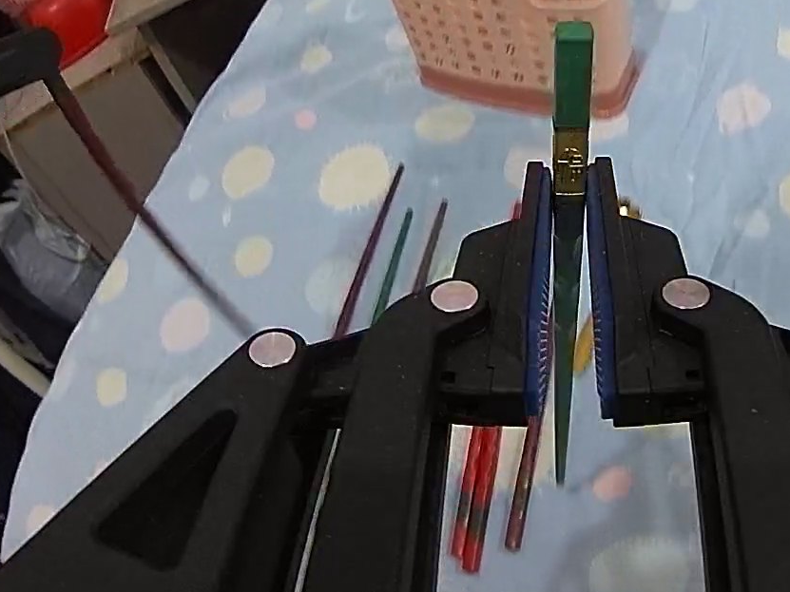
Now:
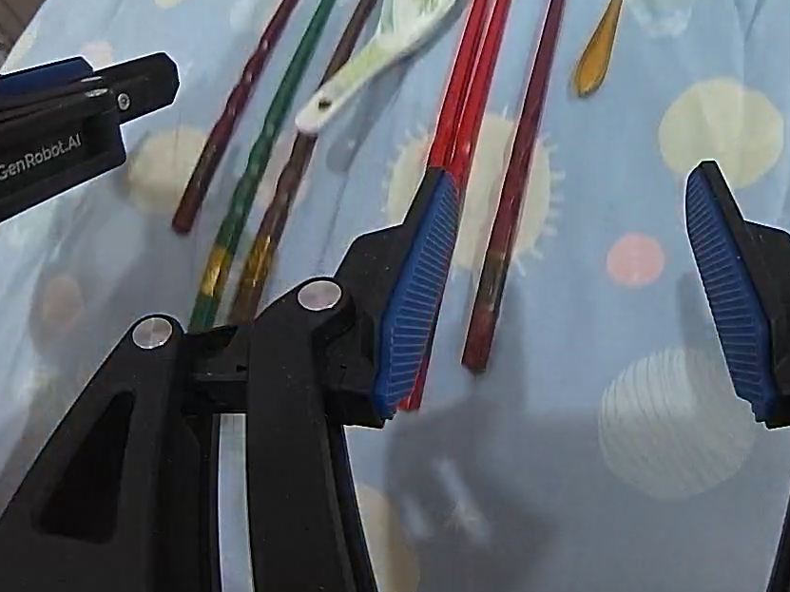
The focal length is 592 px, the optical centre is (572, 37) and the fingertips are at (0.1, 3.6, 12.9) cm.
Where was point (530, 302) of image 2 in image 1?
[546, 511]
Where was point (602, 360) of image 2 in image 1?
[593, 543]
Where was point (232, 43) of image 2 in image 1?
[312, 319]
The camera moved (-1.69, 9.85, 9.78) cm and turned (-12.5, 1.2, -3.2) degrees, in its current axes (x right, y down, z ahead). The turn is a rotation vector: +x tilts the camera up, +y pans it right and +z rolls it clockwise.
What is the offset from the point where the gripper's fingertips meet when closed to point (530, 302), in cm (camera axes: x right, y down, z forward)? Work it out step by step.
Match in image 1: (546, 511)
Lens distortion: too large to triangulate
Depth: about 17.6 cm
Right of the camera: about -1.3 cm
Down from the camera: about 8.5 cm
From the fingertips = (right, down, depth) - fingertips = (-1.3, 8.5, 17.6) - (0.1, 3.6, 12.9) = (-1.4, 4.9, 4.7) cm
If I closed now, would that point be between the fingertips? no
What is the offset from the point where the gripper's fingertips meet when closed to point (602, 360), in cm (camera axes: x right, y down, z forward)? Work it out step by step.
Match in image 1: (593, 543)
Lens distortion: too large to triangulate
Depth: about 16.2 cm
Right of the camera: about 0.9 cm
Down from the camera: about 9.9 cm
From the fingertips = (right, down, depth) - fingertips = (0.9, 9.9, 16.2) - (0.1, 3.6, 12.9) = (0.8, 6.3, 3.3) cm
If I closed now, would that point be between the fingertips? no
